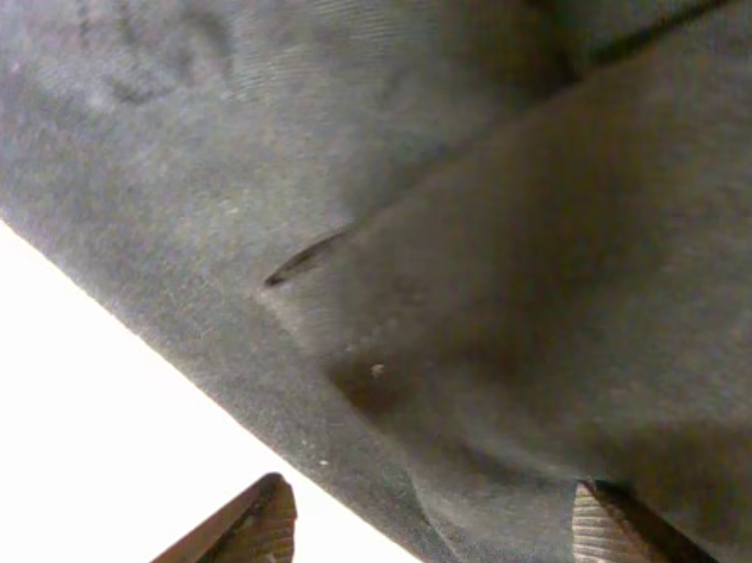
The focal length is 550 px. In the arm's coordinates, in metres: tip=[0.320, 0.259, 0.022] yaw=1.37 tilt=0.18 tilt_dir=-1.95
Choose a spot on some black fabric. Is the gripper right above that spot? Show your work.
Black fabric: at (635, 295)
Where the gripper would land: (450, 432)
Offset right in the picture ≈ 0.032 m
Offset up in the picture ≈ 0.033 m
Picture right, in the arm's axes = (cos(yaw), sin(yaw)) = (cos(1.37), sin(1.37)) = (0.199, 0.980)
Picture up, in the arm's axes = (-sin(yaw), cos(yaw)) = (-0.980, 0.199)
Move = offset right * picture right + offset up * picture up = 0.032 * (0.199, 0.980) + 0.033 * (-0.980, 0.199) = (-0.026, 0.038) m
Goal = tip + move = (0.320, 0.259) + (-0.026, 0.038) = (0.294, 0.297) m
Length of the move = sqrt((-0.026)^2 + 0.038^2) = 0.046 m
Lined up (within 0.02 m)? 0.046 >= 0.02, so no
